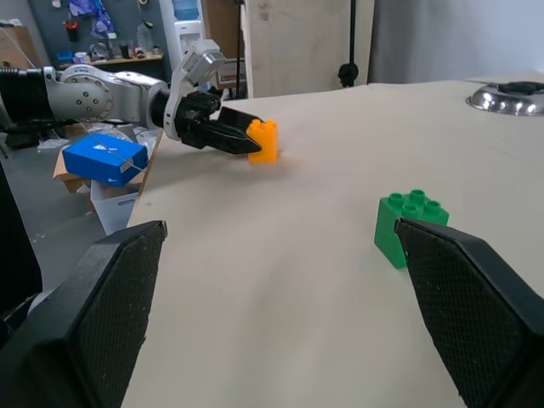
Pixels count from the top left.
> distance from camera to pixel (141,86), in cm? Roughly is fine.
It's about 40 cm away.
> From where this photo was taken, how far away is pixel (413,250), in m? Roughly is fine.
0.09 m from the camera.
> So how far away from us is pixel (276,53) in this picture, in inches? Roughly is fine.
Roughly 41 in.
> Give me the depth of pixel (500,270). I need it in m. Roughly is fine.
About 0.07 m from the camera.
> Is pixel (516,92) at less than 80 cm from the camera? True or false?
True.
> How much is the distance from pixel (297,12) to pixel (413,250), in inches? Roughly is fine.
approx 43 in
